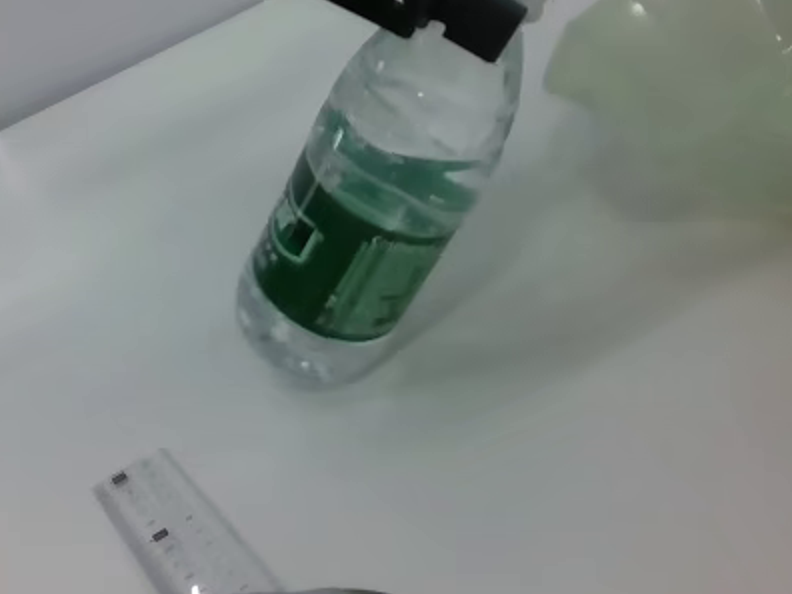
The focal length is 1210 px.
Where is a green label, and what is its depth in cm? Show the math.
Position in the image: (343, 279)
Opposite edges: (269, 222), (410, 301)
Size in the image = √((410 − 269)² + (301 − 222)²) = 162 px
Actual size ≈ 5.6 cm
Distance = focal length × actual size / size in the image = 1210 × 5.6 / 162 = 41.8 cm
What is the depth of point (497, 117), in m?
0.370
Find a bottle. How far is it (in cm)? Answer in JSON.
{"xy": [401, 155], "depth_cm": 37.4}
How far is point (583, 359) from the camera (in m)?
0.415
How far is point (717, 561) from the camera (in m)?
0.327
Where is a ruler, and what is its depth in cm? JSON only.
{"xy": [189, 549], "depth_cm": 39.7}
